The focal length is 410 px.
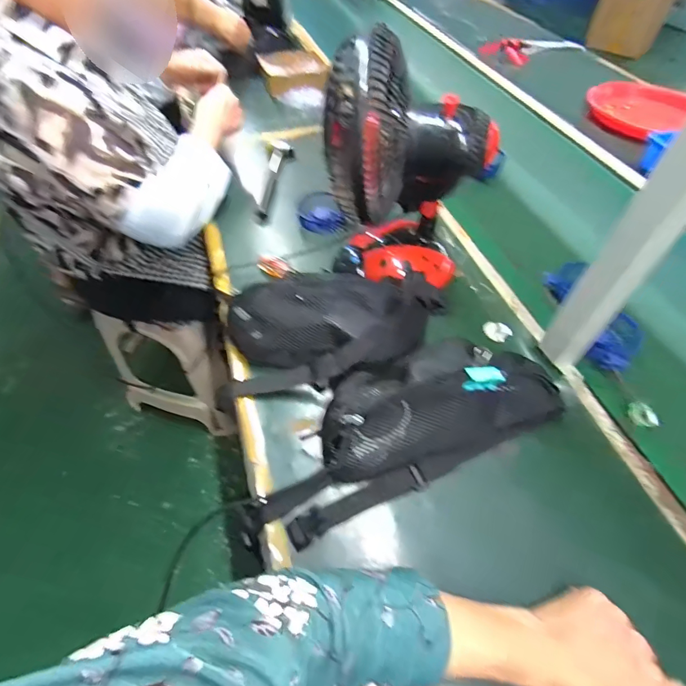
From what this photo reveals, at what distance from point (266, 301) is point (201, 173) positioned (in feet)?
1.034

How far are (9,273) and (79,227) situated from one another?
88.6cm

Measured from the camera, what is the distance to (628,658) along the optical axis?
32.3 centimetres

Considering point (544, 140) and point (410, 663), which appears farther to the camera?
point (544, 140)

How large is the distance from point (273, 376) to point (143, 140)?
45.4cm

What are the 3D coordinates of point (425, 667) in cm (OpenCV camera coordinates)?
(5.8, 22.9, 29.3)

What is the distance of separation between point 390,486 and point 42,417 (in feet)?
4.165

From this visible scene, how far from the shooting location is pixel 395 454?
0.461m

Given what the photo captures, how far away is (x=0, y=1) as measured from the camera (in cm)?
53.9

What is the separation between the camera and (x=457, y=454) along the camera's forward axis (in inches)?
18.83

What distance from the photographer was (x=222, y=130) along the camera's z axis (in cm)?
77.0

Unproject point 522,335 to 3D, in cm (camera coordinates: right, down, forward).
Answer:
(25.2, -1.0, 57.9)

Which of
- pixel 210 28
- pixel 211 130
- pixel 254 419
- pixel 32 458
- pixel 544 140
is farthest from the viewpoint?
pixel 32 458

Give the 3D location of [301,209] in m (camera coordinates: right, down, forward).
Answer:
(-0.075, -0.238, 0.740)

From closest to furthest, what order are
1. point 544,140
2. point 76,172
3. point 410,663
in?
1. point 410,663
2. point 76,172
3. point 544,140

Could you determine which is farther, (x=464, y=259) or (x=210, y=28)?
(x=210, y=28)

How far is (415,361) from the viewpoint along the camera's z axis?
51.1 cm

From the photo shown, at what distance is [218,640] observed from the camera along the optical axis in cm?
22.3

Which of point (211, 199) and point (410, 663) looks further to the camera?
point (211, 199)

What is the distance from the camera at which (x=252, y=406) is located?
520mm

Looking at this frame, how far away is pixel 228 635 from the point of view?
0.227 meters

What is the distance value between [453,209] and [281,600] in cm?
79.4

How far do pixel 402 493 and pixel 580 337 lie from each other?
0.282 m
